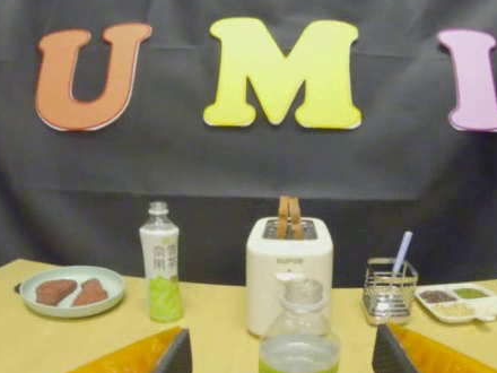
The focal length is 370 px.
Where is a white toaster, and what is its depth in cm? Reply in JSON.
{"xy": [284, 258], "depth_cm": 49.7}
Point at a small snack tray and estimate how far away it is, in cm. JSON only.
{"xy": [460, 301], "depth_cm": 61.1}
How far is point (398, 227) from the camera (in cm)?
80.6
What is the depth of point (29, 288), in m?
0.538
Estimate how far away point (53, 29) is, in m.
0.726
